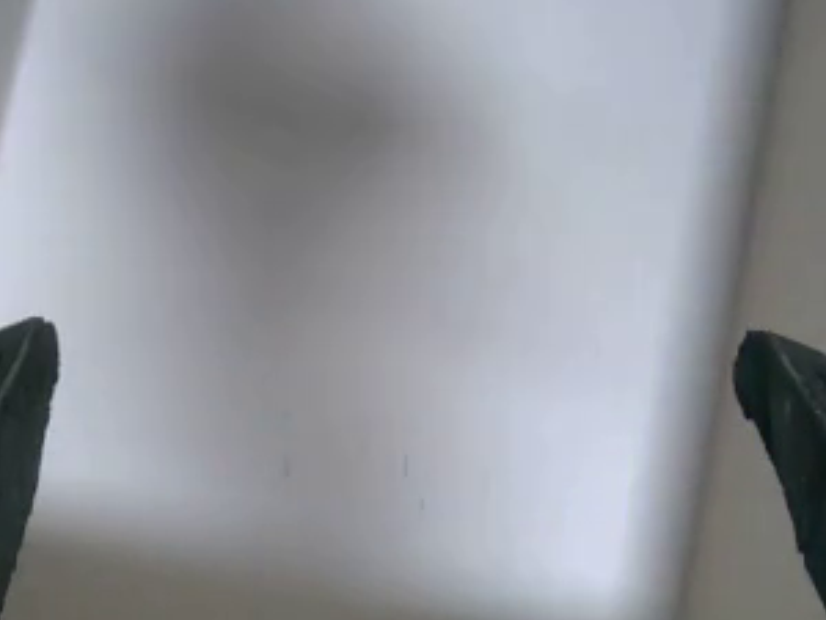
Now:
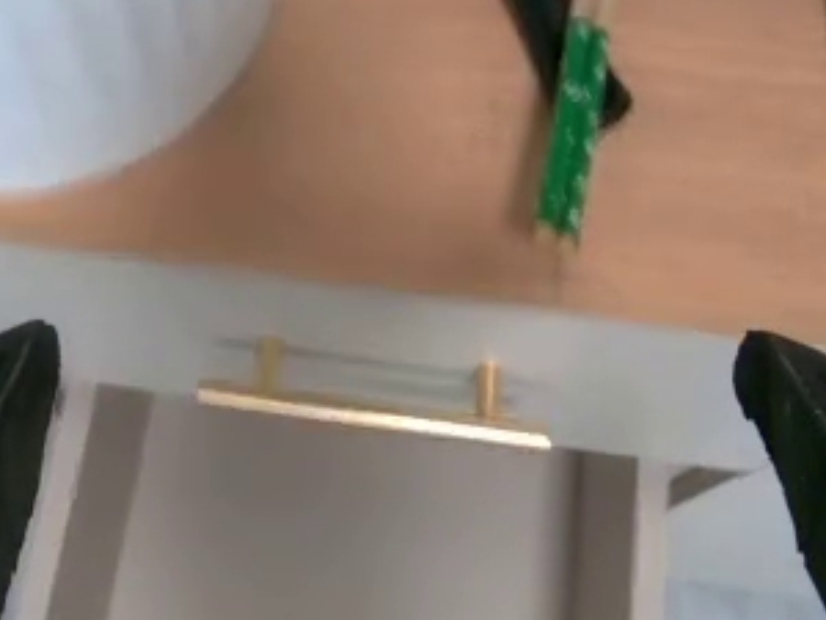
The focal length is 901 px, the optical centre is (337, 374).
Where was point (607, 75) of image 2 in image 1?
out of view
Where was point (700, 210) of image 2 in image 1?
out of view
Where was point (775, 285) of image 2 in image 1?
out of view
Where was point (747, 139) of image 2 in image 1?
out of view
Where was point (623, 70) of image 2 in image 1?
out of view
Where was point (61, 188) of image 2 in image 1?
out of view
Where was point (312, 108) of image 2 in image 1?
out of view
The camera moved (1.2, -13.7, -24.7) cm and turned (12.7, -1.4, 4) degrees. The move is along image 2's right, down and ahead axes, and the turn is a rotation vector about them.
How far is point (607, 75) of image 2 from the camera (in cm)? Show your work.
Match in image 1: out of view, so can't triangulate
Depth by eye ~ 30.0 cm
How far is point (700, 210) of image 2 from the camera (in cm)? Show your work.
Match in image 1: out of view, so can't triangulate
Depth by eye ~ 29.5 cm
